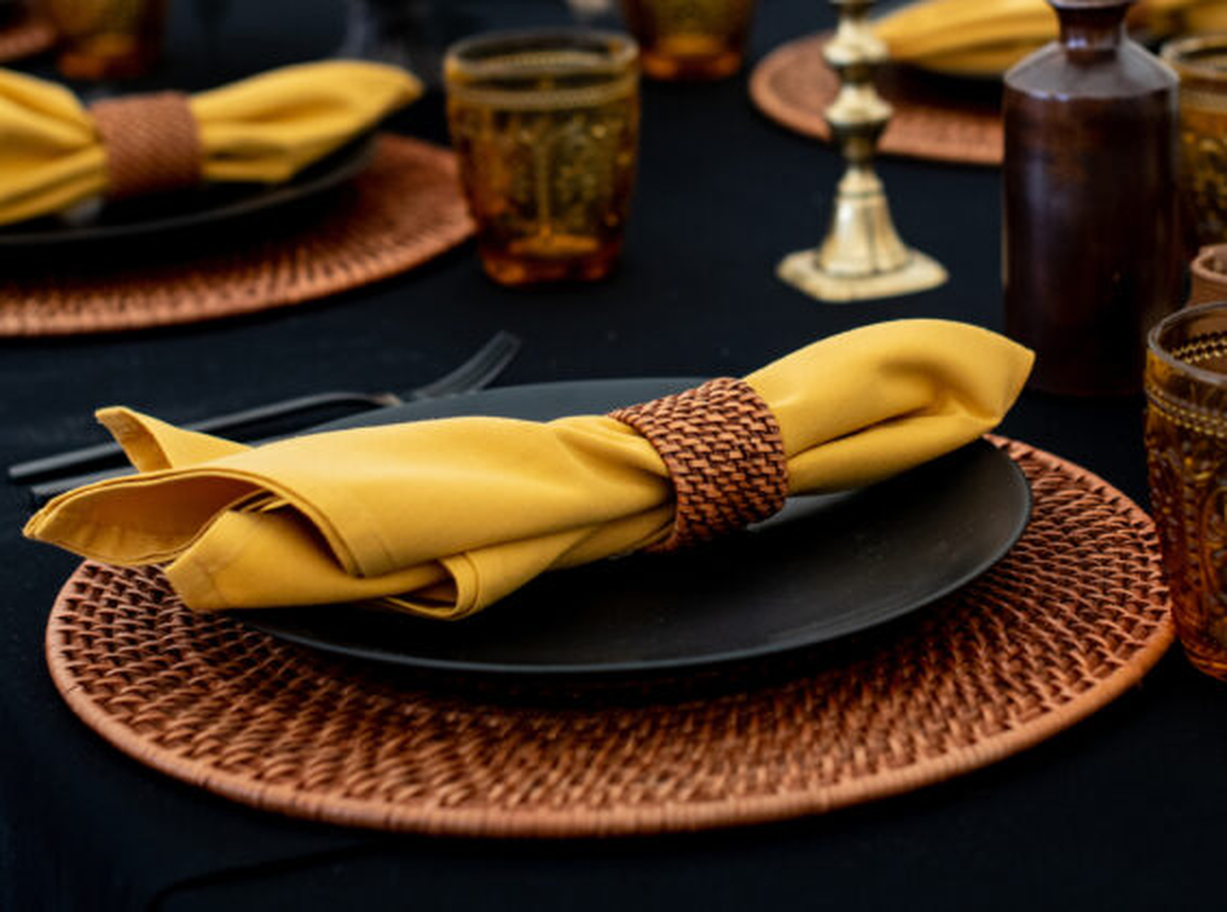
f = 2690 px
How far is the round woven placemat located at (637, 745) from where the picture was taken? (in inches)
Answer: Somewhere near 31.5 in.
Is the rolled napkin located at (522, 476) nearer the camera than the amber drinking glass located at (546, 148), or is it the reverse?
Answer: The rolled napkin.
How far from the camera would you say pixel (982, 730) is? (in inches)
Answer: Approximately 31.5 in.
Am I right that the black ceramic plate located at (700, 583) is closer to the camera than pixel (517, 155), or not? (Y/N)
Answer: Y.
What's the range from the camera to pixel (190, 704)? (in inches)
Answer: Looks like 33.0 in.
What depth does the camera see pixel (737, 563) at? (in inches)
Answer: Around 34.6 in.
Find the real distance, not the image one, between the amber drinking glass located at (546, 148) and the rolled napkin located at (522, 476). (in inches)
Answer: Estimated: 16.0 in.
